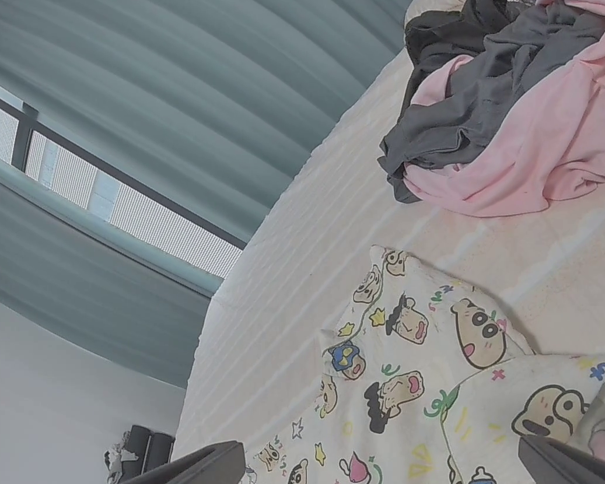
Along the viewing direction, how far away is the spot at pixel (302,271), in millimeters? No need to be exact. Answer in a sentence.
The spot at pixel (302,271) sits about 582 mm away.

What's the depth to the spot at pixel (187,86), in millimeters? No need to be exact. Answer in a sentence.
It's about 1403 mm away.

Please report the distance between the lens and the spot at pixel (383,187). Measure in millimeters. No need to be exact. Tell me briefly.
Depth: 464 mm.

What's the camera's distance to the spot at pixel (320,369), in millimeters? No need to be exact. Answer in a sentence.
The depth is 348 mm.

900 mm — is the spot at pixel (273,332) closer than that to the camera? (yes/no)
yes

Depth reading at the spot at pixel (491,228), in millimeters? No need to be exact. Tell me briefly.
Around 227 mm.

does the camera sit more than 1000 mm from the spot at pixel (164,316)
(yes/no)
yes

